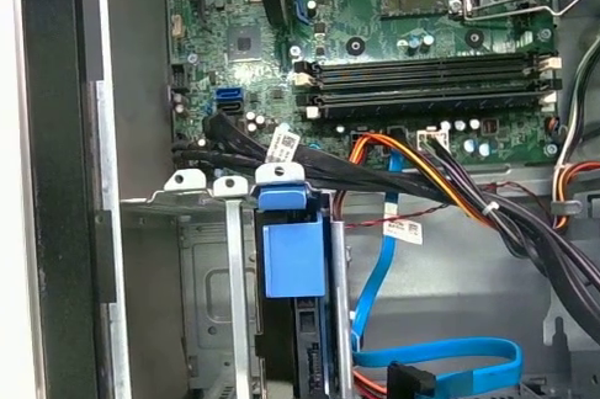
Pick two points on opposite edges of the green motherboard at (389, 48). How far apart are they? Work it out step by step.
True span ≈ 24.5 cm
Endpoints: (170, 48), (555, 48)
Span in the image = 555 - 170 = 385 px
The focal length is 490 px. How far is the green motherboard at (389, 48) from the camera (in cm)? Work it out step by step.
Distance from the camera = focal length × true span / span in the image = 490 × 24.5 / 385 = 31.2 cm
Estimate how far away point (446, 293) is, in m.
0.329
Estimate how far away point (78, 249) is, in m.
0.161
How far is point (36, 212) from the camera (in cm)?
16.2
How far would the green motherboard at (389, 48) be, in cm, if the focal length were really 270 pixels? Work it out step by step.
Distance from the camera = focal length × true span / span in the image = 270 × 24.5 / 385 = 17.2 cm
